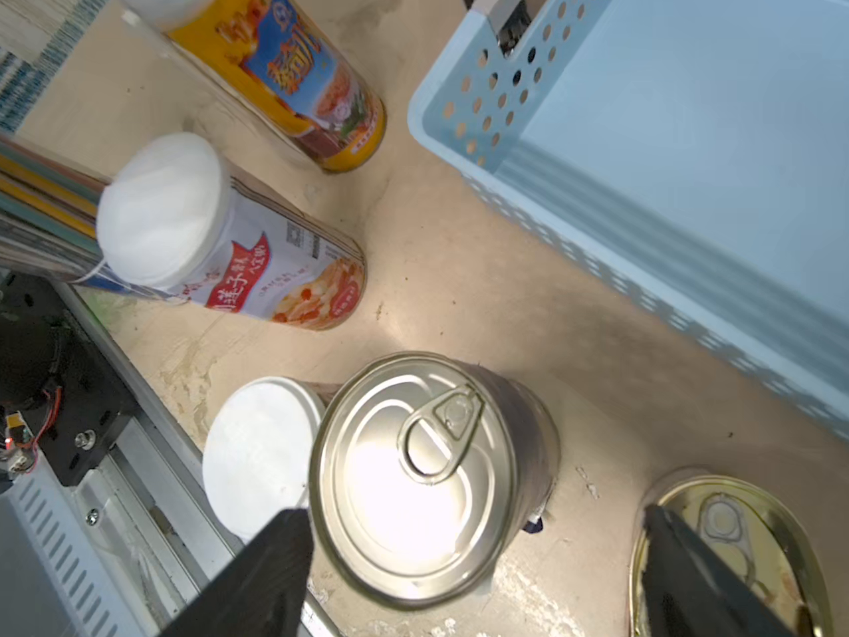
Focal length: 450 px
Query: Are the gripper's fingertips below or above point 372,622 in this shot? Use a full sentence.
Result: The gripper's fingertips appear above point 372,622 in the shot.
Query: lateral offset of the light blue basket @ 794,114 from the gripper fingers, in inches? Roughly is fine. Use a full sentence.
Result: The lateral offset of the light blue basket @ 794,114 from the gripper fingertips is 7 inches right.
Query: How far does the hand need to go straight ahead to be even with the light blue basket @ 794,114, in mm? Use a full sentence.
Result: The forward distance from the fingertips along the gripper's pointing direction to the light blue basket @ 794,114 is 192 millimetres.
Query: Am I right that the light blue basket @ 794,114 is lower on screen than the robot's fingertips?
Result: No.
